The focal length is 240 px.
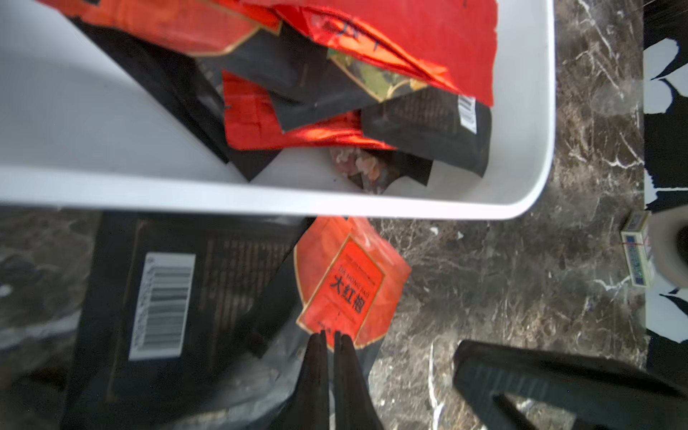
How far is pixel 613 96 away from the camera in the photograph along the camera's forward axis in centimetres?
35.6

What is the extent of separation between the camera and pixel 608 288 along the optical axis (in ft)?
1.064

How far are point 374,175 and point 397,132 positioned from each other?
3.0cm

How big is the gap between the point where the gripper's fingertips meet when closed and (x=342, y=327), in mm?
36

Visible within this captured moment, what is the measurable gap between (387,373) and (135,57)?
19.8 cm

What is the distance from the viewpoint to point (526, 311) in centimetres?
23.2

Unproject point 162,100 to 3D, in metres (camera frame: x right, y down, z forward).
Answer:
(-0.071, -0.041, 0.098)

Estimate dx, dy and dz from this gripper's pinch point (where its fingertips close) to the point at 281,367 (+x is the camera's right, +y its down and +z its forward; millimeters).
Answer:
(-27, 21, 20)

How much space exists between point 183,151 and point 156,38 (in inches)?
1.58

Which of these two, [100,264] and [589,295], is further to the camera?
[589,295]

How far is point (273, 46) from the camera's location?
0.295 ft

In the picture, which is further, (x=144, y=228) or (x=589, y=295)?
(x=589, y=295)

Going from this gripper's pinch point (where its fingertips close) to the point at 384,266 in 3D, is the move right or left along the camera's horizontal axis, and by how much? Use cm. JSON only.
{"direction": "right", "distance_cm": 2.9}

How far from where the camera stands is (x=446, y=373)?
180mm

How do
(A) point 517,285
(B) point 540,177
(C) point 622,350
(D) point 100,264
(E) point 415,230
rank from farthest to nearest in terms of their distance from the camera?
(C) point 622,350, (A) point 517,285, (E) point 415,230, (B) point 540,177, (D) point 100,264

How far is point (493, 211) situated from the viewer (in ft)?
0.338

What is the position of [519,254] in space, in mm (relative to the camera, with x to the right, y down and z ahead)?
(174, 41, 230)

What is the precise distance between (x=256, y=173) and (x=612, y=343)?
49.4cm

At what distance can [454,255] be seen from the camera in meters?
0.188

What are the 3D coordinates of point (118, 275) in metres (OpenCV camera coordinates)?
(-0.082, 0.023, 0.090)

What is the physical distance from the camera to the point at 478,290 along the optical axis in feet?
0.657

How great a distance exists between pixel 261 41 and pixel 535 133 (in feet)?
0.466

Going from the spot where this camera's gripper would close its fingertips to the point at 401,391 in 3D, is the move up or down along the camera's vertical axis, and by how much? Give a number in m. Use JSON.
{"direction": "down", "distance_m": 0.063}

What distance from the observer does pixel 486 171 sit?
0.141 meters

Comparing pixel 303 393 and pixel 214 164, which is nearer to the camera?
pixel 303 393

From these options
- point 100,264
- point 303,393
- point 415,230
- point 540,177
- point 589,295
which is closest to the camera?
point 303,393

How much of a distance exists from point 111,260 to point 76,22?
0.082 metres
